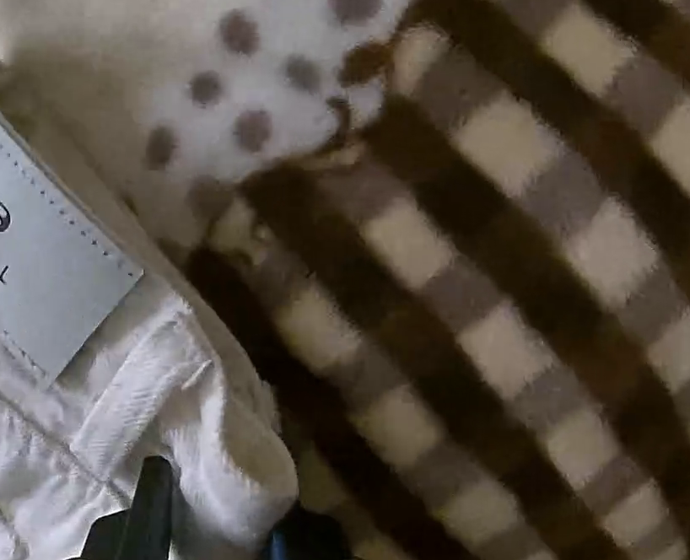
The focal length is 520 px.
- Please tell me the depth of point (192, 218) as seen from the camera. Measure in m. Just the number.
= 0.141
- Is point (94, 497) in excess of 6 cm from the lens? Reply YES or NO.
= YES.
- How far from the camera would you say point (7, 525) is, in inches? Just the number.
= 5.4
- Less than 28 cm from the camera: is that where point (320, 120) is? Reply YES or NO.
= YES.
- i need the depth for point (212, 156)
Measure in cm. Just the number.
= 13.7
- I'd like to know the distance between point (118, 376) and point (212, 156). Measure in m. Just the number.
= 0.065
